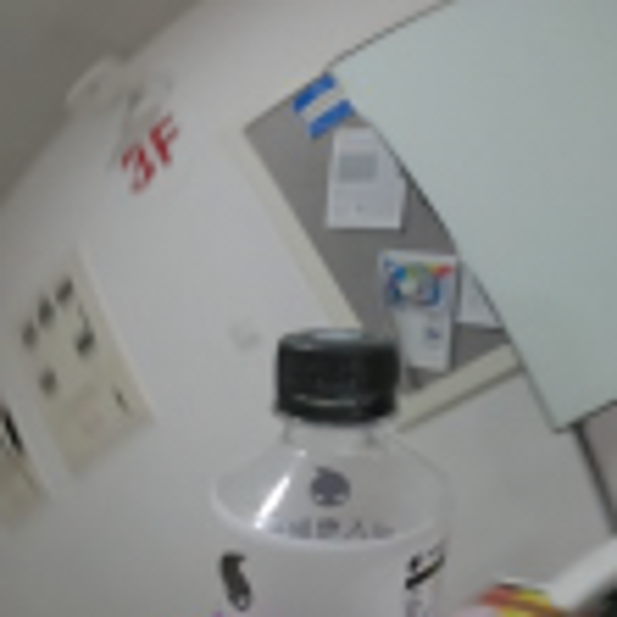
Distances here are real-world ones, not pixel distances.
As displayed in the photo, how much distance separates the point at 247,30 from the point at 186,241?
30.96 inches

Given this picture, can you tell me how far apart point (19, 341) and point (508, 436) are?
6.264 ft

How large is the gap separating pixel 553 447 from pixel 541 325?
526mm

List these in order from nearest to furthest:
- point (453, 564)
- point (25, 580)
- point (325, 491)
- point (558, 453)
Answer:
point (325, 491)
point (558, 453)
point (453, 564)
point (25, 580)

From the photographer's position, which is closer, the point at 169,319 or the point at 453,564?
the point at 453,564

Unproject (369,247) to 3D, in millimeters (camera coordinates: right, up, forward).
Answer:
(161, 169, 1300)

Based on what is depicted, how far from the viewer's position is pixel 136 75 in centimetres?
146.3

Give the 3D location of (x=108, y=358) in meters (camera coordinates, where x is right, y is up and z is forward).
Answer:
(-0.716, -0.149, 1.639)

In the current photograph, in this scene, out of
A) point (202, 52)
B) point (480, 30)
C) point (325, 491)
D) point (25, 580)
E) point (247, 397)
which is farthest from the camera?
point (25, 580)

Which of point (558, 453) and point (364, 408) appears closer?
point (364, 408)

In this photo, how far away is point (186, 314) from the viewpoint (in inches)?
60.05

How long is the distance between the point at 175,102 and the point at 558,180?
4.242 ft

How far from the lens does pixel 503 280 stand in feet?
2.626

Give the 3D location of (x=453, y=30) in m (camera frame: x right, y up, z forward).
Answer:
(0.297, 0.638, 0.904)

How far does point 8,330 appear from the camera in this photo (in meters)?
1.872

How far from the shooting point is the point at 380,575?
0.080 meters

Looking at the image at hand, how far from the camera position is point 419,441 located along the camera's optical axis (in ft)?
4.082

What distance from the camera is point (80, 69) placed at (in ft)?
5.146

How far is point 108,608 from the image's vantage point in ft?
5.498

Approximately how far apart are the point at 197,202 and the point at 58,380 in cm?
90.0

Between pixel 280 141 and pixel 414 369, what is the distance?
76.9 cm

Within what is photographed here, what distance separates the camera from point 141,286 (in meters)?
1.590

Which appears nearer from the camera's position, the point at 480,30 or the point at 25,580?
the point at 480,30
